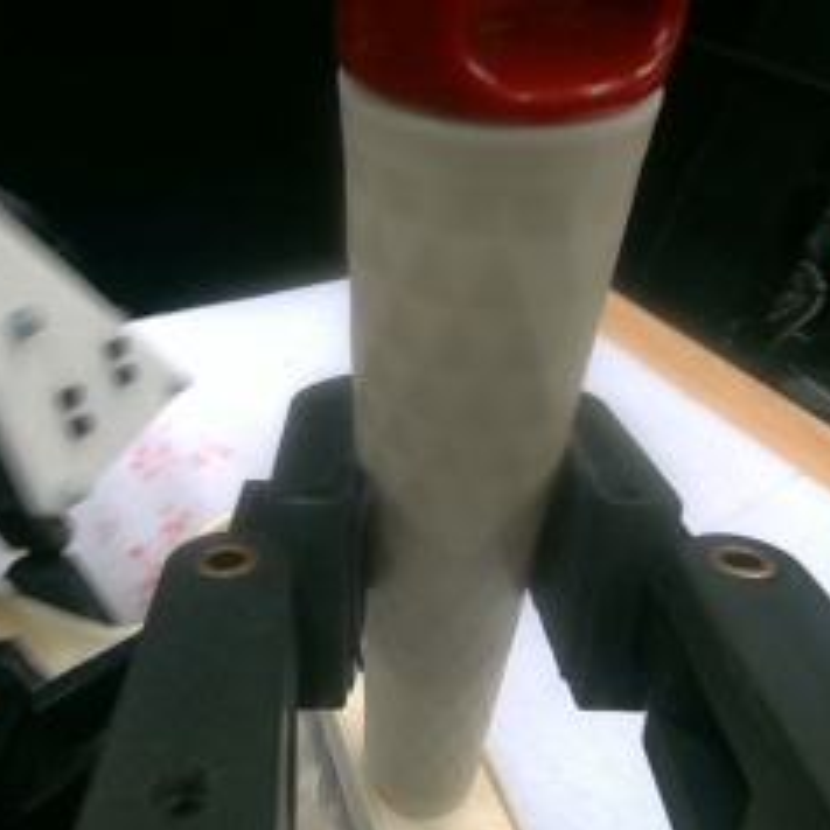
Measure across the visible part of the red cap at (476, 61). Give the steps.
Actual size ≈ 2.4 cm
Edges: (341, 61), (670, 61)
Size in the image = 670 − 341 = 329 px
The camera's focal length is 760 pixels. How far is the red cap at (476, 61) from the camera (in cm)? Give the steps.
Distance = focal length × actual size ÷ size in the image = 760 × 2.4 ÷ 329 = 5.5 cm
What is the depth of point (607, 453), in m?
0.08
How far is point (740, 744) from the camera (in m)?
0.06
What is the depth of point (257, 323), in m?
0.45
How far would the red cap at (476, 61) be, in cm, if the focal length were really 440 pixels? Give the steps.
Distance = focal length × actual size ÷ size in the image = 440 × 2.4 ÷ 329 = 3.2 cm
